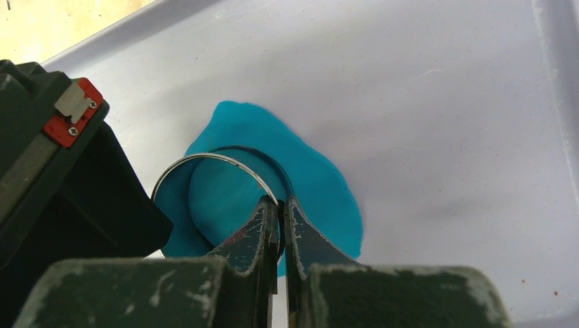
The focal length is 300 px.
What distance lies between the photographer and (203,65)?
0.162 metres

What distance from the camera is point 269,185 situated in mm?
158

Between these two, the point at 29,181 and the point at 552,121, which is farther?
the point at 552,121

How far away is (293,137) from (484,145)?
0.093 metres

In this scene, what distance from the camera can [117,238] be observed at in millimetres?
117

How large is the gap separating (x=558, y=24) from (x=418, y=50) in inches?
2.19

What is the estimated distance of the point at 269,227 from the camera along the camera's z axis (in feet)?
0.345

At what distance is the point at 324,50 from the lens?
0.482 ft

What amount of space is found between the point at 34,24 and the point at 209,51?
122 millimetres

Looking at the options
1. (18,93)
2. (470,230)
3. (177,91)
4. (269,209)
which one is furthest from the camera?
(177,91)

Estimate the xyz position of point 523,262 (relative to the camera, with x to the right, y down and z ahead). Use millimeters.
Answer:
(116, 48, 145)

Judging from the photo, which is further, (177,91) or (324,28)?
(177,91)

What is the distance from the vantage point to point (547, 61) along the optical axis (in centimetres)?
12.8

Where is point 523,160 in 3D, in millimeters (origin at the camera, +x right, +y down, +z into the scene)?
(110, -2, 137)

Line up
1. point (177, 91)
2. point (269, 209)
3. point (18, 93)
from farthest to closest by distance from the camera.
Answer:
point (177, 91), point (269, 209), point (18, 93)

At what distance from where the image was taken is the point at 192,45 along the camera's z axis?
0.529ft

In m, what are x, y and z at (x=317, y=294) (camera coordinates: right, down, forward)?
(0.003, 0.014, 0.032)

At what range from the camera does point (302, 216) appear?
0.119m

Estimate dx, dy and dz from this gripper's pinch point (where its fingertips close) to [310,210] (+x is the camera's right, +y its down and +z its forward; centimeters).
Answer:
(1.5, 0.4, 1.2)

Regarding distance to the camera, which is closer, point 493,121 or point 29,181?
point 29,181

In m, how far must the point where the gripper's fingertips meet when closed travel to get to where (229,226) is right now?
0.043

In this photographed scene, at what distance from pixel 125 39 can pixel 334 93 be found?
125 mm

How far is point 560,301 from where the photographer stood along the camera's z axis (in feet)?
0.481

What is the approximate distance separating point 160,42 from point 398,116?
136 mm

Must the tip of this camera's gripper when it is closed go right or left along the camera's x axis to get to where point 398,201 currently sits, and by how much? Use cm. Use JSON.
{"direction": "right", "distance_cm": 6.0}

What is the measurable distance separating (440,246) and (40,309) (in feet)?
0.534

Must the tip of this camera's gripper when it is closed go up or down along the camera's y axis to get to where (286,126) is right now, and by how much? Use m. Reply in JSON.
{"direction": "up", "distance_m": 0.042}
